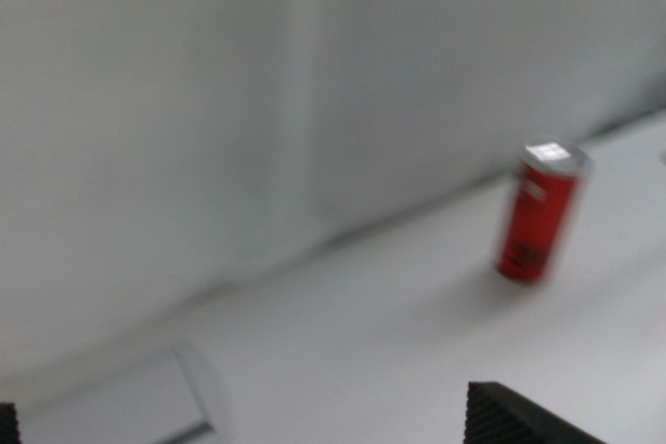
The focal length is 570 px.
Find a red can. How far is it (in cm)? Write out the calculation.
Position in the image: (556, 161)
Endpoints: (517, 279), (560, 141)
Size in the image = √((560 - 517)² + (279 - 141)²) = 145 px
Physical size ≈ 13.3 cm
Depth = focal length × physical size / size in the image = 570 × 13.3 / 145 = 52.3 cm
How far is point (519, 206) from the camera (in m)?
0.532
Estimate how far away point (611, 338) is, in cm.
48.4
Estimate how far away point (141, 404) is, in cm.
51.3
